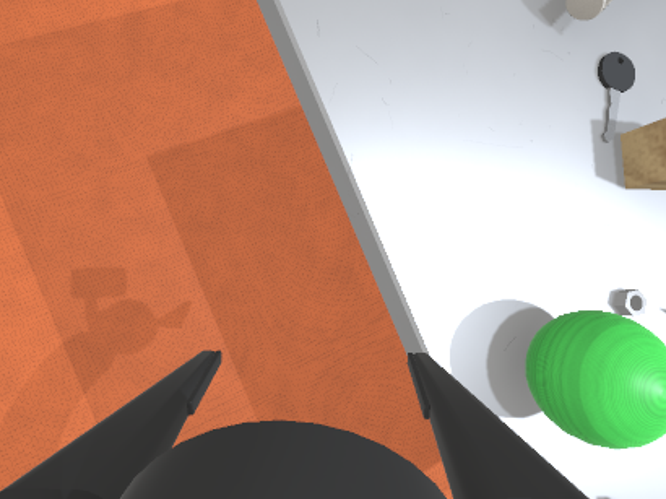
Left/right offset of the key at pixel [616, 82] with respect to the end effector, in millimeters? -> Right: 166mm
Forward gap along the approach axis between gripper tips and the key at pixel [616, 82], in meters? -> Approximately 0.103m
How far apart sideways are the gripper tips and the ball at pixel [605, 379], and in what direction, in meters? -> Right: 0.110m
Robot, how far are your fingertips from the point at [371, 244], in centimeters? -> Approximately 6.7cm
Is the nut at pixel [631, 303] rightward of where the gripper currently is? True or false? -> True
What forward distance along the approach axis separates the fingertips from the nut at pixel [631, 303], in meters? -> Approximately 0.065m
